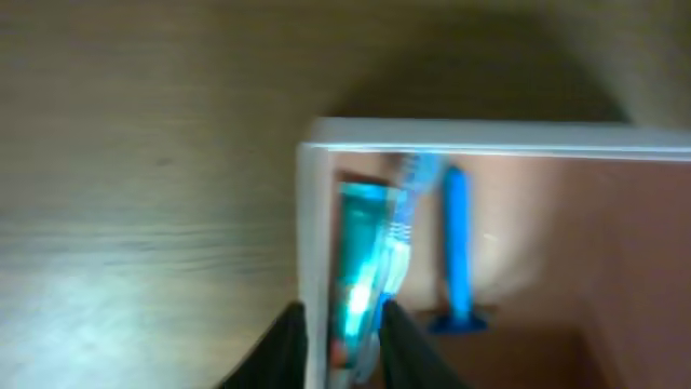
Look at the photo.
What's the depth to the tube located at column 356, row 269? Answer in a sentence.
I'd say 21.9cm.
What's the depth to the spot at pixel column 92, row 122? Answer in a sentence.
I'd say 19.7cm.
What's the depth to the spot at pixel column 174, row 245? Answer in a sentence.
I'd say 22.2cm.
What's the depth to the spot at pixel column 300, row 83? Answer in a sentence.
I'd say 19.4cm.
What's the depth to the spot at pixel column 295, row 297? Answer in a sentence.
I'd say 23.6cm.
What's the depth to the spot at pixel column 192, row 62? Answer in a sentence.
I'd say 18.9cm.
